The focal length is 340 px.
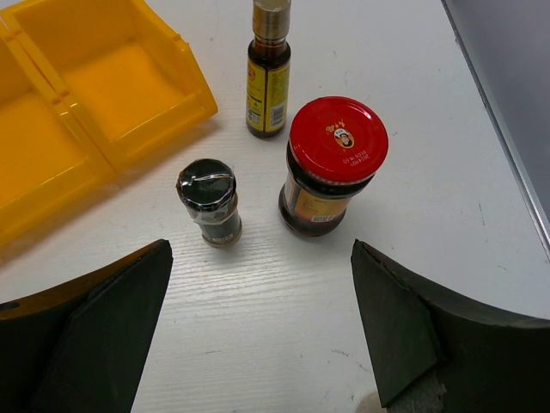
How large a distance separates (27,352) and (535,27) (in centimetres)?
54.4

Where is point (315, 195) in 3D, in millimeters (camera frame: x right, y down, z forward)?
(29, -11, 239)

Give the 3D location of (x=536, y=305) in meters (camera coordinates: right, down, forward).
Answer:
(0.253, 0.091, 0.322)

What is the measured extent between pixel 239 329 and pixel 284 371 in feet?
0.173

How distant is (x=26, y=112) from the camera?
365 millimetres

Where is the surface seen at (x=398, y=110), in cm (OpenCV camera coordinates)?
(14.6, -12.0, 39.8)

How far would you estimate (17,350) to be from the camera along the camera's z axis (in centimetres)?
6.2

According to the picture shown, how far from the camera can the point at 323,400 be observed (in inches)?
11.17

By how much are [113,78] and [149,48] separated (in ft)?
0.183

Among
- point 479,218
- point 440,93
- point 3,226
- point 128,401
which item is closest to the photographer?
point 128,401

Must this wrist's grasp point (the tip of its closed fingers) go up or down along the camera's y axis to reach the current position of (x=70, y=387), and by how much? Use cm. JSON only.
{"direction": "down", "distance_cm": 2.5}

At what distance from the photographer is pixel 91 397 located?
0.087 metres

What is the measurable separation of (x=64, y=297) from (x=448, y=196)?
367 millimetres

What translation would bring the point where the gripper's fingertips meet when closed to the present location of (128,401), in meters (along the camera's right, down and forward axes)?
(-0.042, 0.046, -0.040)

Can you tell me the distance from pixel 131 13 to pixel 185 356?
35.4cm

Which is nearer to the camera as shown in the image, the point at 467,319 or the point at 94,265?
the point at 467,319

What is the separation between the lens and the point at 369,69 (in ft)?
1.370

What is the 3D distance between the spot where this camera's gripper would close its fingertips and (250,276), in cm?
17.5

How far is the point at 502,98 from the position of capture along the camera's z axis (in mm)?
441

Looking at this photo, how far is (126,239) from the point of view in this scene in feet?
1.063

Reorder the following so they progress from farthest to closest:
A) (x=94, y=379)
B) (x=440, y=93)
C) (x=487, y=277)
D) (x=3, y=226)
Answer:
(x=440, y=93) > (x=487, y=277) > (x=3, y=226) > (x=94, y=379)

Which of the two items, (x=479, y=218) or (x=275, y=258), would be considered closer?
(x=275, y=258)

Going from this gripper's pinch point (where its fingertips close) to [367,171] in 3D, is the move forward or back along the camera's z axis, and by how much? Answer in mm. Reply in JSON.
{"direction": "forward", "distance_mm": 64}

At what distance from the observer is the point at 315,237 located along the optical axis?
1.100 feet

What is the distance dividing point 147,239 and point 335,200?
0.189 meters

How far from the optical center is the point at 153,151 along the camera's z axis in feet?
1.093

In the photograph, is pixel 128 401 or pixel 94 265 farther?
pixel 94 265
